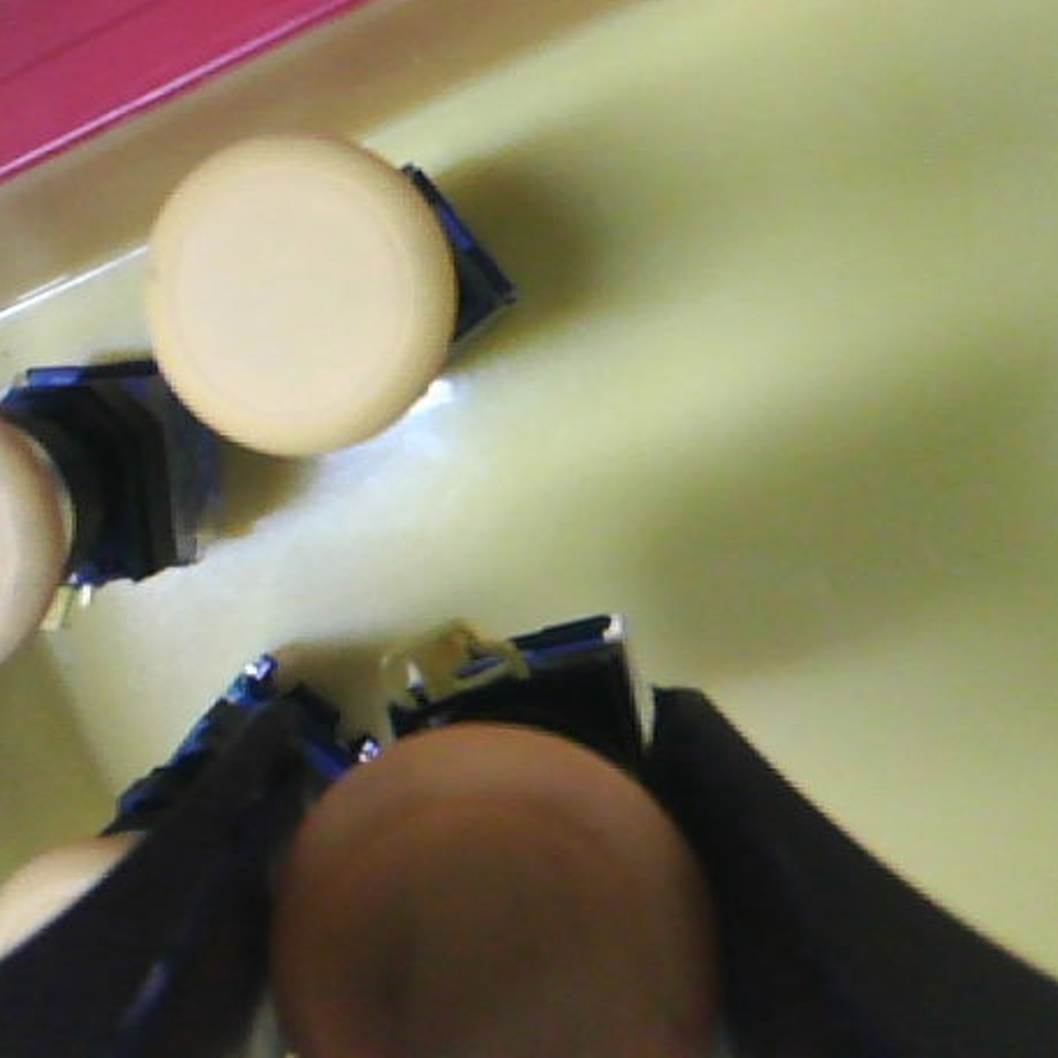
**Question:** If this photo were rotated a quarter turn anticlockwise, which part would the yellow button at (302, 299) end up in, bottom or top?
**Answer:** bottom

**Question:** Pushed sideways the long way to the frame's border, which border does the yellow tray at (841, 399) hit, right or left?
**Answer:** left

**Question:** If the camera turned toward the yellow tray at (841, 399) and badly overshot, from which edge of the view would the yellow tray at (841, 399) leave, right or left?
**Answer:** left

